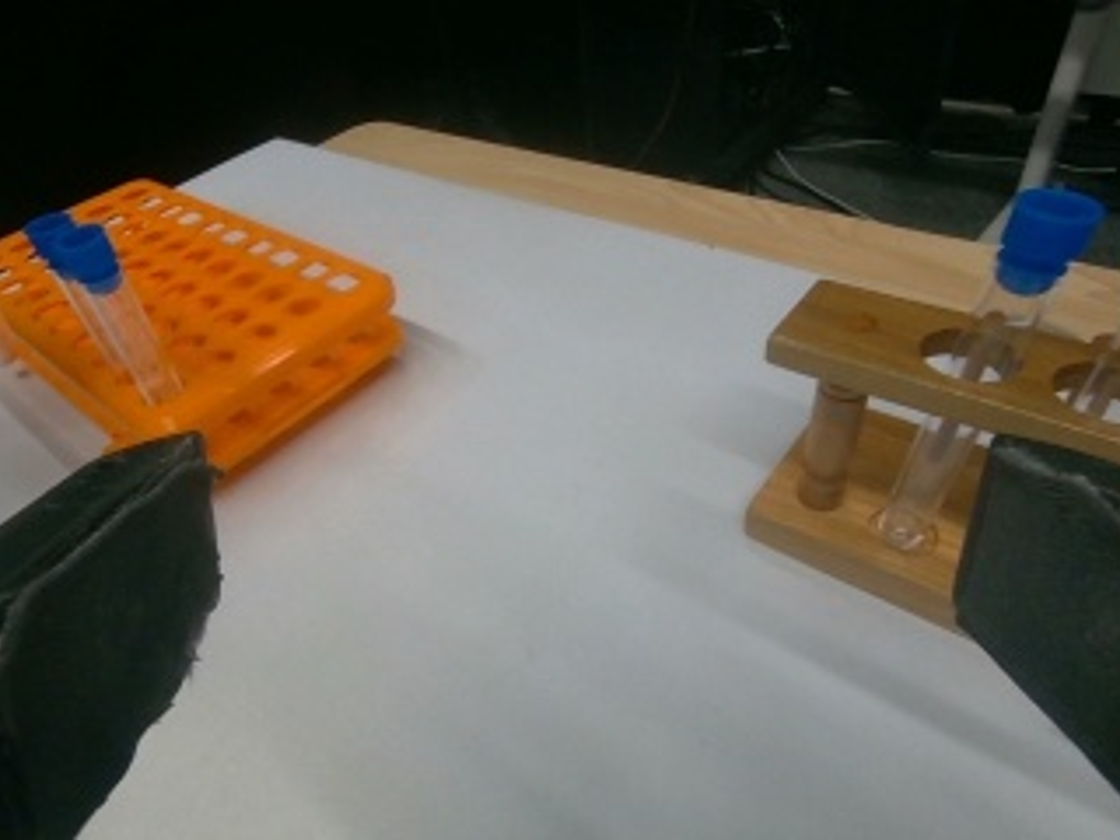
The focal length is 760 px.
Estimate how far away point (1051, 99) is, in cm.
132.9
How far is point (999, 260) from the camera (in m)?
0.172
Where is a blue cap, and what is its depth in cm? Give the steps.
Position in the image: (1055, 218)
Edge pixels: (1011, 224), (1076, 257)
Apparent size = sqrt((1076 - 1011)^2 + (257 - 224)^2) = 73 px
Actual size ≈ 1.5 cm
Distance from the camera = focal length * actual size / apparent size = 760 * 1.5 / 73 = 15.6 cm
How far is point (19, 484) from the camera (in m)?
0.339
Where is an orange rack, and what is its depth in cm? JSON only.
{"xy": [267, 309], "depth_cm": 33.1}
